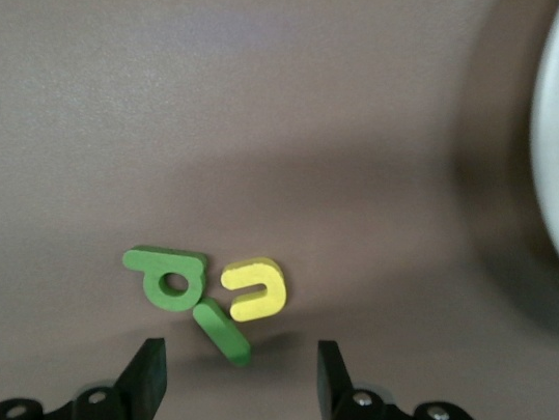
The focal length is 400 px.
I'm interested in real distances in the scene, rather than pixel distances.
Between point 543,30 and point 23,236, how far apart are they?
217 mm

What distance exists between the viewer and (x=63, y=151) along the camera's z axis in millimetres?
157

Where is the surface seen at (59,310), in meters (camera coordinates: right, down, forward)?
(-0.095, 0.043, 0.169)

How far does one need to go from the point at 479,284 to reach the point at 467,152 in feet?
0.179

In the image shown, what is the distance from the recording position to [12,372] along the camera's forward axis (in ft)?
0.574

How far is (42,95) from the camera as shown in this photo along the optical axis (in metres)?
0.153

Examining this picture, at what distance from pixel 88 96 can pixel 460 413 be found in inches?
6.41

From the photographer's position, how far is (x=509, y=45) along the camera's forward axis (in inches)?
5.84

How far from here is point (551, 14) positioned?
14.6cm

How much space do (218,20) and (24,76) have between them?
0.078 meters

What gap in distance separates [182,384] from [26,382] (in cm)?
7.1

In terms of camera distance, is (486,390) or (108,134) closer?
(108,134)

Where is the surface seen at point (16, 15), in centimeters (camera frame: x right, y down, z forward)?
(-9.9, -7.3, 14.8)

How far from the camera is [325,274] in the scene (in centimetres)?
16.6

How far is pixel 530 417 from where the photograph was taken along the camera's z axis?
0.585 ft

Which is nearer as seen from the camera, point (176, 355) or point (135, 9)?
point (135, 9)

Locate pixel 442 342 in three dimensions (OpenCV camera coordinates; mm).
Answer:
(69, 57, 172)

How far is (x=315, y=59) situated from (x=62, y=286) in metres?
0.139

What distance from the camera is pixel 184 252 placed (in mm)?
162

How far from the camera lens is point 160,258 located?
6.14 inches

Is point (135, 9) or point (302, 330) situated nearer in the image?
point (135, 9)
